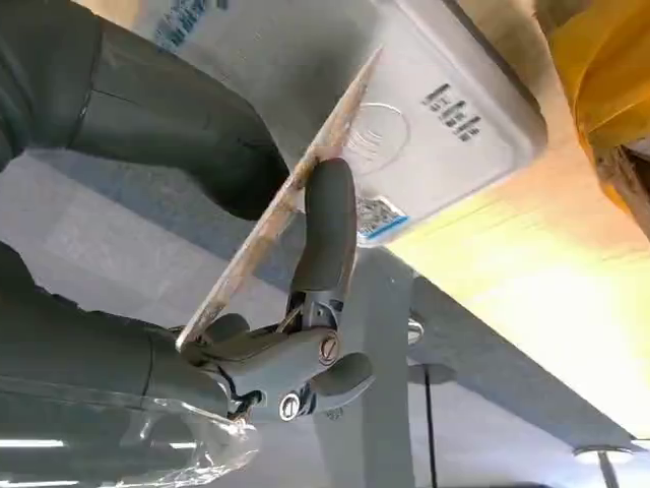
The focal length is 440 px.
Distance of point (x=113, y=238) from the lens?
I'd say 154.1 centimetres.
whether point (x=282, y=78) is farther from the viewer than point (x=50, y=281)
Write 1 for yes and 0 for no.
0
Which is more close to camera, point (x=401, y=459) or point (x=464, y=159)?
Point (x=464, y=159), it seems.
